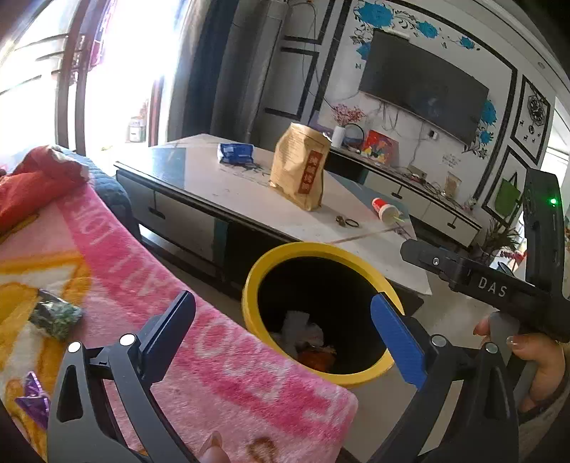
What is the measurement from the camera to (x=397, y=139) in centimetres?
178.0

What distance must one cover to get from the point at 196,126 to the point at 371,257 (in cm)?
177.6

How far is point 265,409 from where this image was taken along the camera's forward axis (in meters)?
0.135

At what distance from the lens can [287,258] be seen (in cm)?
39.1

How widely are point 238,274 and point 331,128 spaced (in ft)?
5.952

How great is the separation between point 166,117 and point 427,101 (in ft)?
7.496

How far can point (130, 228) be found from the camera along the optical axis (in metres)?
0.569

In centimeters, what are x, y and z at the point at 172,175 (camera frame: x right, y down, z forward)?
(-40.7, -21.3, 70.8)

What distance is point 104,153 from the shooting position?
1.766m

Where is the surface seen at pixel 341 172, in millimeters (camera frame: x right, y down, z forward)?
(495, -524, 1774)

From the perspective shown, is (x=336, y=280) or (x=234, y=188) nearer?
(x=336, y=280)

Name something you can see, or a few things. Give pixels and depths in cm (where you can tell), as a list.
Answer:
- pink blanket (221, 360): 16.4 cm
- green wrapper (53, 317)
- purple wrapper (34, 399)

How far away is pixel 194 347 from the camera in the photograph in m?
0.166

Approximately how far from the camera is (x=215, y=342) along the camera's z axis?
17.6cm

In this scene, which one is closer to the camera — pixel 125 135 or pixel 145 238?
pixel 145 238

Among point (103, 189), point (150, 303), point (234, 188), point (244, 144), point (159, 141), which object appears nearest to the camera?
point (150, 303)

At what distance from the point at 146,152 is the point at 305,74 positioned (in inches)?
70.23

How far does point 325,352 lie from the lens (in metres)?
0.417
